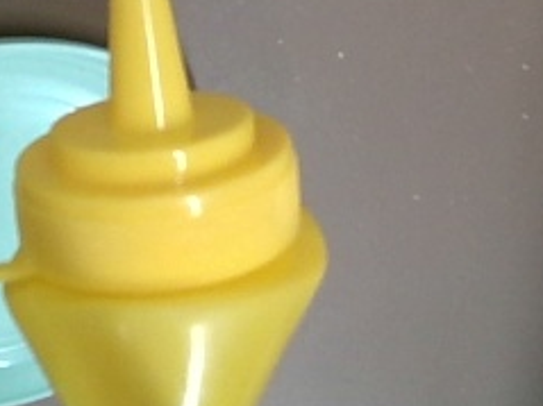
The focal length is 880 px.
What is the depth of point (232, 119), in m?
0.119
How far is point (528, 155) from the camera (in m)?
0.494
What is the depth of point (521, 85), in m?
0.454
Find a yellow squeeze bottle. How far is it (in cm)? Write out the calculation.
Position in the image: (171, 252)
Edges: (22, 235), (288, 332)
Span in pixels = √((288 - 22)² + (332 - 235)²) = 283 px
Real span ≈ 3.7 cm
Depth = focal length · real span / span in pixels = 880 · 3.7 / 283 = 11.5 cm
